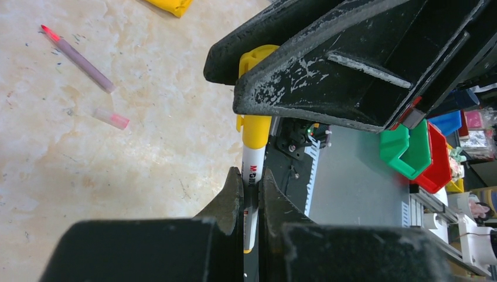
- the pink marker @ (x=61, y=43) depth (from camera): 31.0 centimeters.
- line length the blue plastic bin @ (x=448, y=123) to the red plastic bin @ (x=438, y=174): 26.4 centimeters.
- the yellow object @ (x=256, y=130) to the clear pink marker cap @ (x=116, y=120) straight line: 28.3 centimeters.
